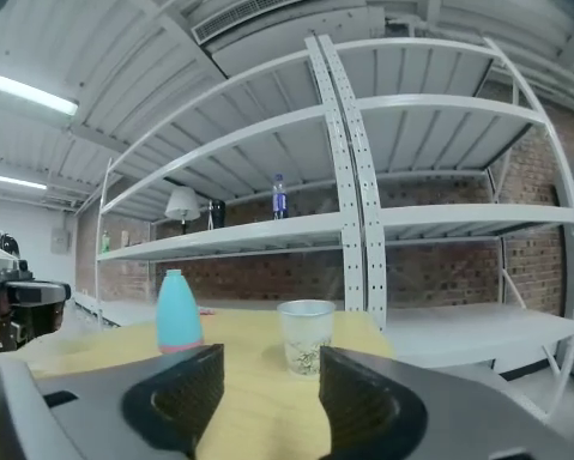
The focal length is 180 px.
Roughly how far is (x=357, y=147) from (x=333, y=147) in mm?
76

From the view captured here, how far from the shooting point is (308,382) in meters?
0.171

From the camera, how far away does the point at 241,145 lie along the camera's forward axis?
814 millimetres

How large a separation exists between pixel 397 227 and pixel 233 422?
58.3cm

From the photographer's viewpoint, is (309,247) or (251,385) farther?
(309,247)

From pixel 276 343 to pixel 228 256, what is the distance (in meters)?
1.182

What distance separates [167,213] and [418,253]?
1.545m

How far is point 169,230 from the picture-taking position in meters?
1.654

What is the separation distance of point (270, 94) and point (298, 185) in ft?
1.932

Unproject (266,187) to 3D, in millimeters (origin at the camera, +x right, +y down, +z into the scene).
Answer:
(-142, -305, 1282)

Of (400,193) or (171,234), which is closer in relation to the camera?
(400,193)

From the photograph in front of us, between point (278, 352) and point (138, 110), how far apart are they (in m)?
2.921

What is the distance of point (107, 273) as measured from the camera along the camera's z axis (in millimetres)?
2094

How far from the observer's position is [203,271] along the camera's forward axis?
1.444 meters

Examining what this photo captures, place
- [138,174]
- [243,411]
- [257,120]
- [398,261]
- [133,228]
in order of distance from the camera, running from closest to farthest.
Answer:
[243,411] < [398,261] < [257,120] < [138,174] < [133,228]

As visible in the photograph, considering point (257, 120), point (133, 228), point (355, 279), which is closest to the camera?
point (355, 279)

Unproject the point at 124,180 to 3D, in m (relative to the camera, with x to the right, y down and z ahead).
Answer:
(-2.619, -0.912, 2.307)

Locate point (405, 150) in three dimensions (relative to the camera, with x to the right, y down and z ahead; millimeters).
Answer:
(611, -425, 839)

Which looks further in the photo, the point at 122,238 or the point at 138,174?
the point at 138,174

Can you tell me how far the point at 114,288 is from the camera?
1.949 meters

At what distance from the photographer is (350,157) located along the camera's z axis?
21.73 inches

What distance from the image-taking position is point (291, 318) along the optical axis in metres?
0.189

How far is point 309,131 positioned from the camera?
74.0cm
